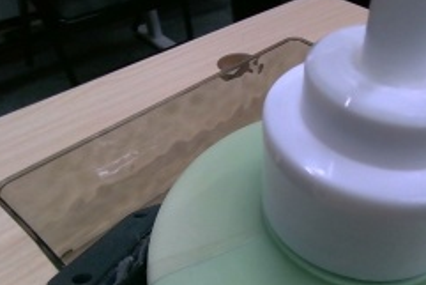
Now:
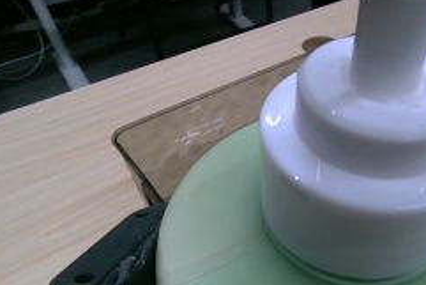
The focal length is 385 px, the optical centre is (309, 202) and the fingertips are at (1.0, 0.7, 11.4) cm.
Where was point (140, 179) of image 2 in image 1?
[29, 238]
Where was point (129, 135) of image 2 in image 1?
[16, 185]
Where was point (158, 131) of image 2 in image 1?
[54, 177]
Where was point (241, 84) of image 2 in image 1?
[149, 112]
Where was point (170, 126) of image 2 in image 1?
[70, 169]
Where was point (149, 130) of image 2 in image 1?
[42, 176]
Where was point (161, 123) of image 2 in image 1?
[57, 166]
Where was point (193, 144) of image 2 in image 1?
[101, 185]
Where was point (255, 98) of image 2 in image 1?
[166, 127]
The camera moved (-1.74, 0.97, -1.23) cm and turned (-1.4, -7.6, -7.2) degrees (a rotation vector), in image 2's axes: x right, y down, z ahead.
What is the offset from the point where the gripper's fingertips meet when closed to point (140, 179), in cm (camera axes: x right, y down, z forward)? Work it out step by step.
Same point in image 1: (29, 238)
Lens distortion: small
Corrected for the turn = (29, 238) rotated by (1.4, 7.6, 7.2) degrees = (99, 197)
Shift in x = 99 - 140 = -41 px
Pixels from centre = 99 - 309 = -210 px
Depth = (focal length × move right - pixels from centre × move ahead) / shift = (385 × (-1.74) - (-210) × (-1.23)) / (-41) = (-669.9 - 258.3) / (-41) = -928.2 / (-41) = 22.6 cm
Right of the camera = (x - centre x) × depth / focal length = (140 - 309) × 22.6 / 385 = -9.9 cm
Down from the camera = (y - centre y) × depth / focal length = (179 - 202) × 22.6 / 385 = -1.4 cm
Offset = (right, down, depth) - fingertips = (-9.9, -1.4, 22.6) - (1.0, 0.7, 11.4) = (-10.9, -2.1, 11.2) cm
Would closing now pinch that exact spot? no
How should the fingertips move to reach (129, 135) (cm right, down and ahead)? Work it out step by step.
Same point in image 1: (16, 185)
Lens distortion: small
Corrected for the turn = (16, 185) rotated by (1.4, 7.6, 7.2) degrees = (93, 147)
Shift in x = 93 - 129 = -36 px
Pixels from centre = 93 - 309 = -216 px
Depth = (focal length × move right - pixels from centre × move ahead) / shift = (385 × (-1.74) - (-216) × (-1.23)) / (-36) = (-669.9 - 265.68) / (-36) = -935.58 / (-36) = 26.0 cm
Right of the camera = (x - centre x) × depth / focal length = (129 - 309) × 26.0 / 385 = -12.2 cm
Down from the camera = (y - centre y) × depth / focal length = (135 - 202) × 26.0 / 385 = -4.5 cm
Offset = (right, down, depth) - fingertips = (-12.2, -4.5, 26.0) - (1.0, 0.7, 11.4) = (-13.2, -5.2, 14.6) cm
Would closing now pinch that exact spot? no
